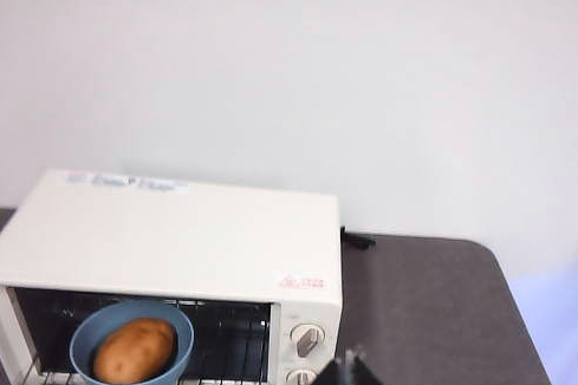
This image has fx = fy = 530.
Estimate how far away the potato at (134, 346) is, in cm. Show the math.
True span ≈ 7.0 cm
Edges: (134, 320), (134, 383)
Span in the image = 383 - 320 = 63 px
Depth = focal length × true span / span in the image = 530 × 7.0 / 63 = 58.9 cm
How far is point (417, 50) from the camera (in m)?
0.785
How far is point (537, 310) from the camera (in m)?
1.162
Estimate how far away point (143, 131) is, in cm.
84.0
